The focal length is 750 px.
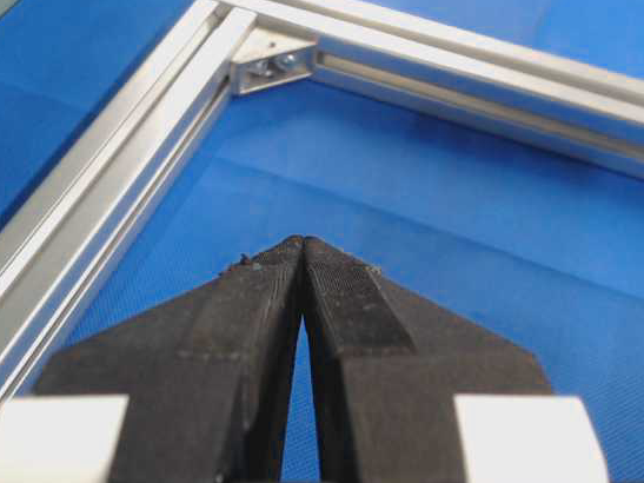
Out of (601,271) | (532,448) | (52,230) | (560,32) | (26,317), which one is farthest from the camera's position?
(560,32)

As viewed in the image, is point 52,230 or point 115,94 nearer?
point 52,230

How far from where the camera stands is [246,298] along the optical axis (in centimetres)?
10.5

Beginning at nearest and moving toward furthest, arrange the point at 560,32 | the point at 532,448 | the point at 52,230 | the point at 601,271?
the point at 532,448, the point at 52,230, the point at 601,271, the point at 560,32

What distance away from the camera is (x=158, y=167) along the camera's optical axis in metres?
0.29

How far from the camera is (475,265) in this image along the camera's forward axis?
0.929ft

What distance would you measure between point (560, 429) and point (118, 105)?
0.846 ft

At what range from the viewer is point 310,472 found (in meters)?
0.23

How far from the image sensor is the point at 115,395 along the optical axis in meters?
0.07

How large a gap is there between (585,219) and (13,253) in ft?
0.71

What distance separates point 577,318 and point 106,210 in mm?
172

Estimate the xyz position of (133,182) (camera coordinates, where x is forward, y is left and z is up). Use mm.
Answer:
(271, 69, 22)

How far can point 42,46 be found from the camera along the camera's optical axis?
34.5cm

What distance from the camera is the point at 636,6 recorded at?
1.311 feet

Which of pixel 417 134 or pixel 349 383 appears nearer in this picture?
pixel 349 383

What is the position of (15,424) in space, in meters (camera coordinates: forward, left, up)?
(0.069, 0.028, -0.017)

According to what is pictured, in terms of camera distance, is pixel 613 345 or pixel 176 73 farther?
pixel 176 73

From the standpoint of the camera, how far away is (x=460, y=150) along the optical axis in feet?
1.05

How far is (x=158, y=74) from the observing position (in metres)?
0.31

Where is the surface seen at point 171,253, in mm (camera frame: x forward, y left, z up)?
(276, 56, -5)

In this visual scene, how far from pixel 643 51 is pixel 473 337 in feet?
1.11
